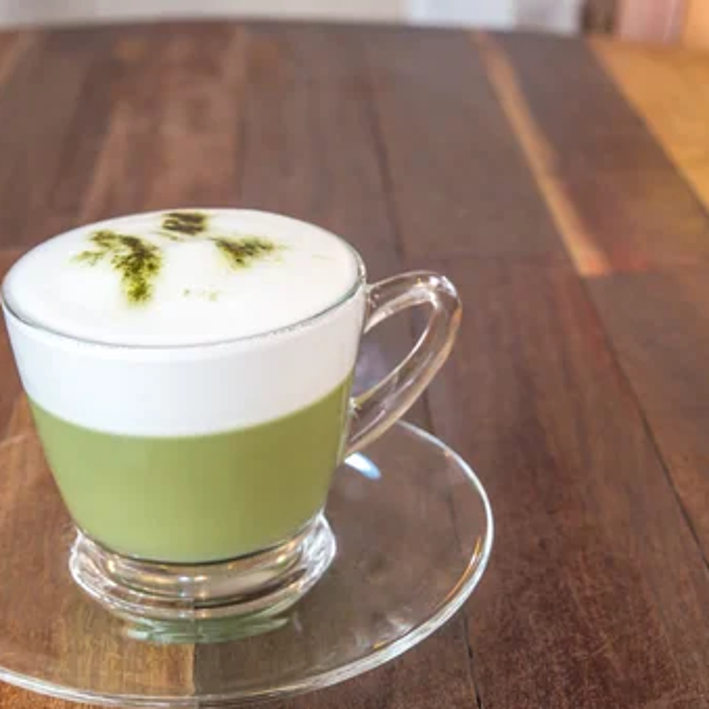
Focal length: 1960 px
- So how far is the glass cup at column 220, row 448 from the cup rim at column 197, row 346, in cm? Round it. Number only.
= 3
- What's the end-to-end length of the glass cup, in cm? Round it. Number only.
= 10
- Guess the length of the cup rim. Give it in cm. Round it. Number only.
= 8
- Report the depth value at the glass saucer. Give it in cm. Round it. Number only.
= 45
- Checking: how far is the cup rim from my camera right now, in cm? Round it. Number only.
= 43
